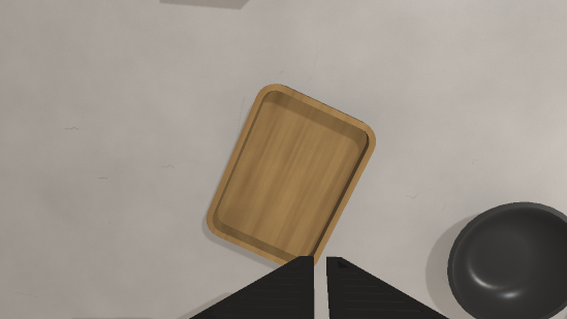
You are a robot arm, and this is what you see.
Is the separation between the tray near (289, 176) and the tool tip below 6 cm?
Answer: No.
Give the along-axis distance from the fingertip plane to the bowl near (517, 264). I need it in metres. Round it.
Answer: About 0.11 m.
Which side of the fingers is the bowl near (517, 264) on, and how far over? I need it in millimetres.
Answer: 130 mm right.
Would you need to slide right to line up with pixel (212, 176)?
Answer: No.
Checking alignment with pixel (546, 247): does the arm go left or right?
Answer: Right.
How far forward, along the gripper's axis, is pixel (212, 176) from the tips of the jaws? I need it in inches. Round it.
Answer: About 5 in.
